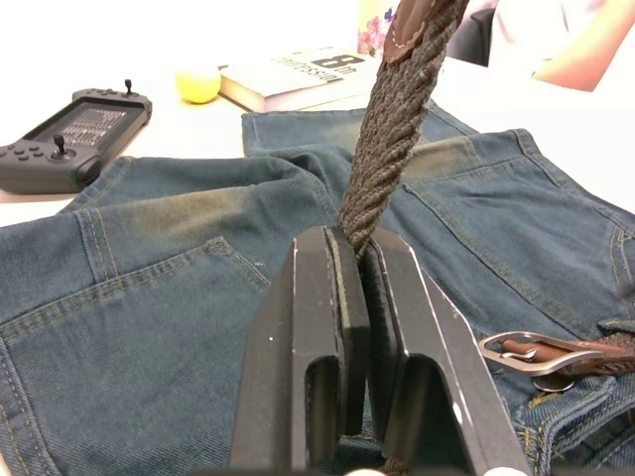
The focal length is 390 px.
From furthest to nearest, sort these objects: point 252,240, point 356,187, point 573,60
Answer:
point 573,60 > point 252,240 > point 356,187

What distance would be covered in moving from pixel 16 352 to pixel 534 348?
0.28 meters

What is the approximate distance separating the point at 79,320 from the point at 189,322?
2.46 inches

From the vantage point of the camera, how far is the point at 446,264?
28.4cm

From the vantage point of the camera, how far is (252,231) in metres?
0.30

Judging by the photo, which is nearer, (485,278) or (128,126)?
(485,278)

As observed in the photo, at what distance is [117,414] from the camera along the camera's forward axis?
0.19m

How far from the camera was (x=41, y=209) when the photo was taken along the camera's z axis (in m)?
0.33

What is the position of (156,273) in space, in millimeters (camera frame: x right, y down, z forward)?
(-109, 25, 265)

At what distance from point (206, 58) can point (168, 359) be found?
1.590 feet

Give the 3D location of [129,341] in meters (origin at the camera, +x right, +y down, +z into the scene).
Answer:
(-0.109, 0.061, 0.226)

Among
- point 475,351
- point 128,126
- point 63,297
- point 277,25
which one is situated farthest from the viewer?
point 277,25

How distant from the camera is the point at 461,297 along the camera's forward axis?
0.844ft

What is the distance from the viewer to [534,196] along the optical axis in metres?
0.35

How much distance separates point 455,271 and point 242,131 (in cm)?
30.6

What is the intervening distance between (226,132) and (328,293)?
44.8 centimetres

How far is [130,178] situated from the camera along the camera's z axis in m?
0.35

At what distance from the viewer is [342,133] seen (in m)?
0.47

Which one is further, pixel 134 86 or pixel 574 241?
pixel 134 86

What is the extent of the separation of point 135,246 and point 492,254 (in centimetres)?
26.2

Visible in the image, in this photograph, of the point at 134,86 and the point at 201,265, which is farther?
the point at 134,86

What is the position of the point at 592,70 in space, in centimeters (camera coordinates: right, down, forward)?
(55.5, -33.2, 77.1)

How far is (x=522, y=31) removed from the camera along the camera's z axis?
0.81m
